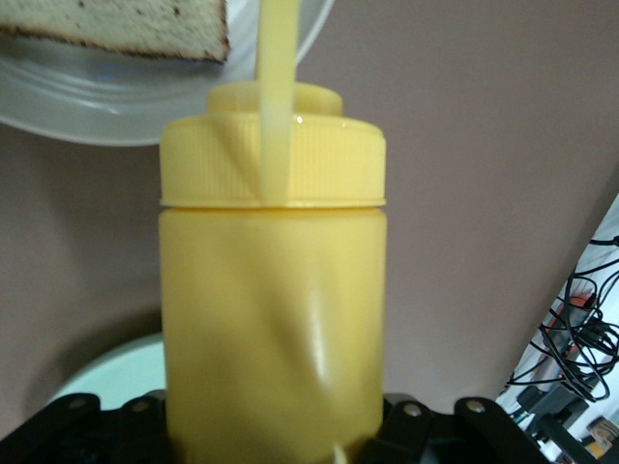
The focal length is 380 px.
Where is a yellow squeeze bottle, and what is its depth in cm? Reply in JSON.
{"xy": [272, 224], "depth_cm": 7.3}
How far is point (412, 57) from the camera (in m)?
0.24
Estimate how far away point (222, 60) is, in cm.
17.7
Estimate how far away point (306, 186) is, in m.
0.07
